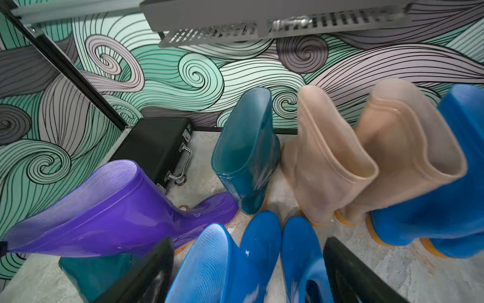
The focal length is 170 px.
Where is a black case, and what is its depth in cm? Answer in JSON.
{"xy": [153, 141], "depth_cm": 55.7}
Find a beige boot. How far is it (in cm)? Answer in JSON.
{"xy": [404, 133], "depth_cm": 21.0}
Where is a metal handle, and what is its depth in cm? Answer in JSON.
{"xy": [170, 177], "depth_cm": 52.5}
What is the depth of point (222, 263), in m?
0.154
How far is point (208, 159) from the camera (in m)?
0.564
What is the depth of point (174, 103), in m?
0.628
